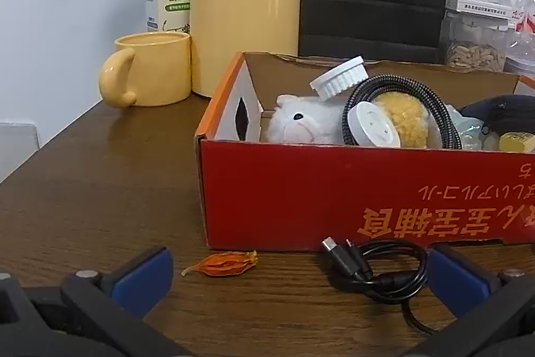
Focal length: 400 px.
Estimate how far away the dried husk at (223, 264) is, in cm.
22.2
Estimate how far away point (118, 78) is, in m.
0.40
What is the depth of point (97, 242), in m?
0.22
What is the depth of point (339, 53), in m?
0.59
